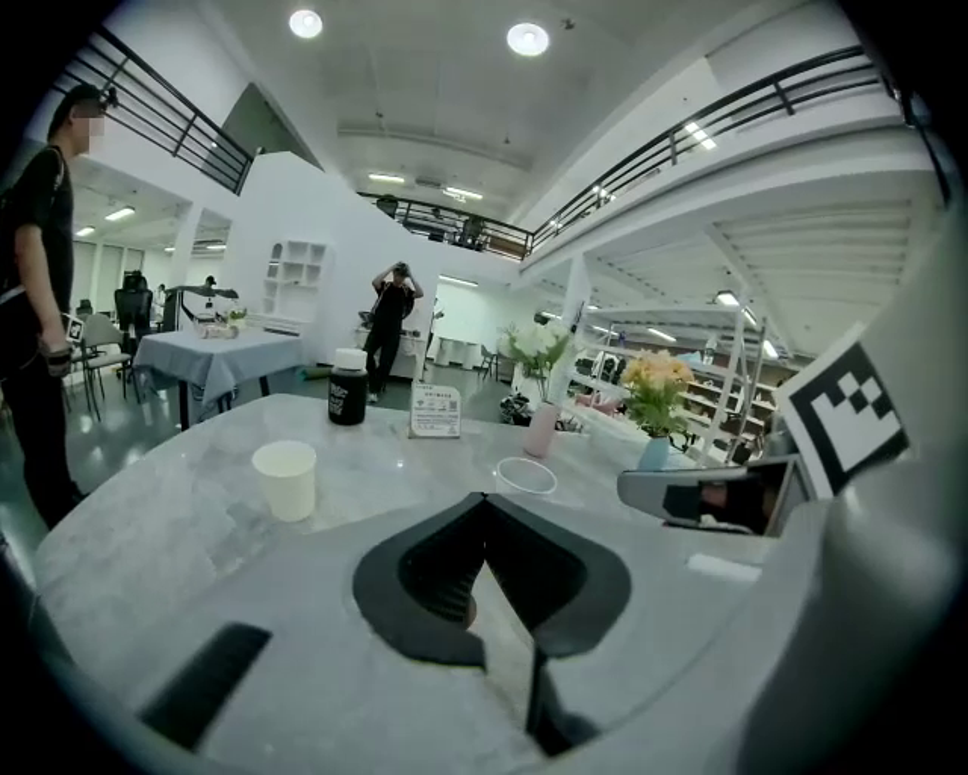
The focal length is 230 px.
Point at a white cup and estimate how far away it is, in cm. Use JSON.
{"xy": [519, 474], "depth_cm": 28.8}
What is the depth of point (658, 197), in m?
1.427
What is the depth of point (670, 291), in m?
3.364
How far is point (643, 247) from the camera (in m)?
2.120
